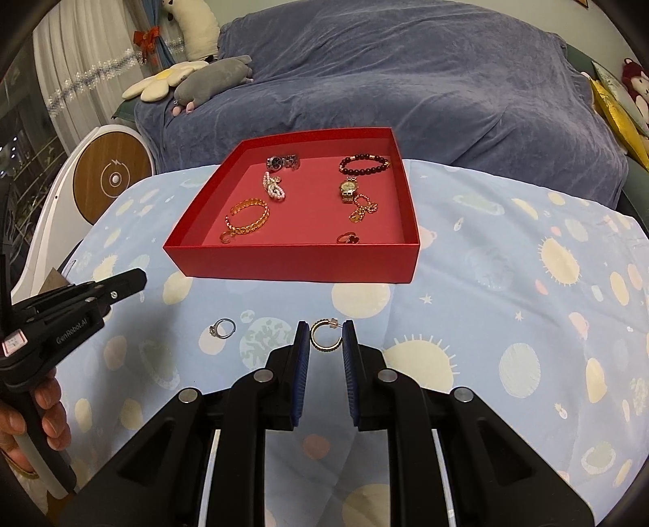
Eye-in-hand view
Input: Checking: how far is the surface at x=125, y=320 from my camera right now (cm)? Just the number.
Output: 22.4
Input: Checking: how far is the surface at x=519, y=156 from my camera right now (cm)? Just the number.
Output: 56.4
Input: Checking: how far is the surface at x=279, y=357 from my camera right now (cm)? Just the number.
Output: 9.1
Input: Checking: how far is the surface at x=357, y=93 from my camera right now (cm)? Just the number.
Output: 65.9
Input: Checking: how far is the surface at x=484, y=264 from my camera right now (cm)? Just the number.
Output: 20.9
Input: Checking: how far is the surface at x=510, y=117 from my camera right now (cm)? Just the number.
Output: 52.7
